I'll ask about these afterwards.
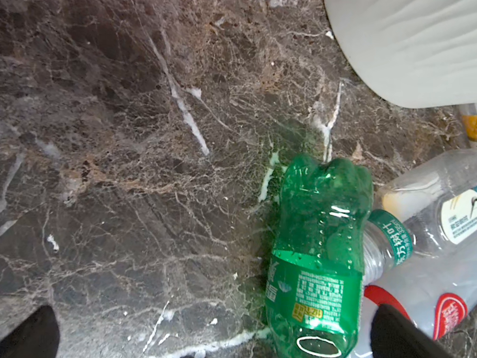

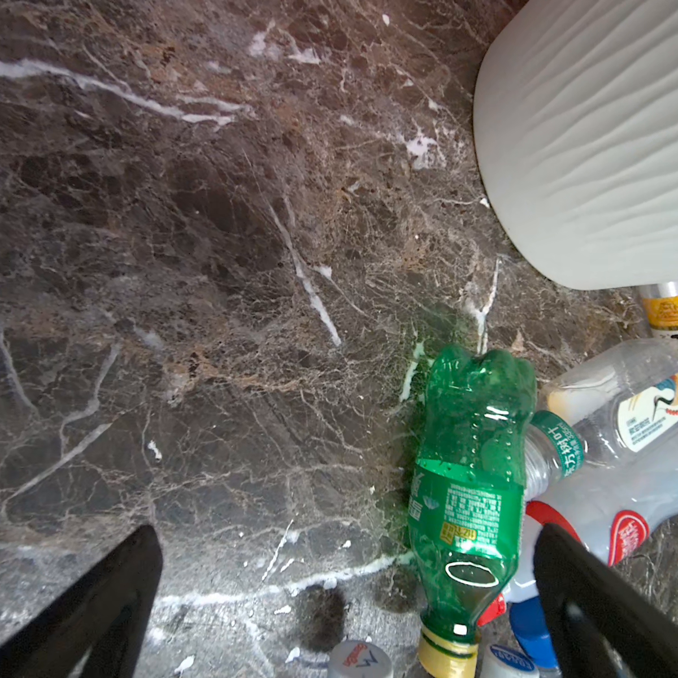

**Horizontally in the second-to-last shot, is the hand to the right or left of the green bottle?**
Left.

